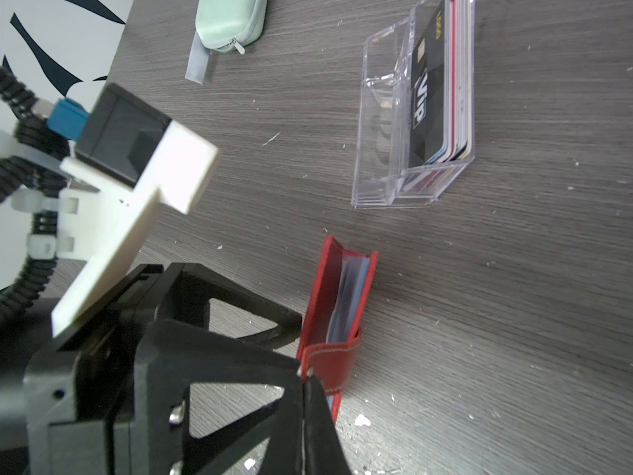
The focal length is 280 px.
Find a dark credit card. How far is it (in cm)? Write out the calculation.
Pixel: (428, 75)
Edges: (426, 161), (429, 21)
Span in the image = sqrt((429 - 426)^2 + (161 - 21)^2) = 140 px
Actual span: about 7.8 cm
Depth = focal length * actual span / span in the image = 280 * 7.8 / 140 = 15.6 cm
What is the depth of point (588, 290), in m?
0.15
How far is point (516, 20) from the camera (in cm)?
19.3
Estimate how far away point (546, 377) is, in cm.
15.0
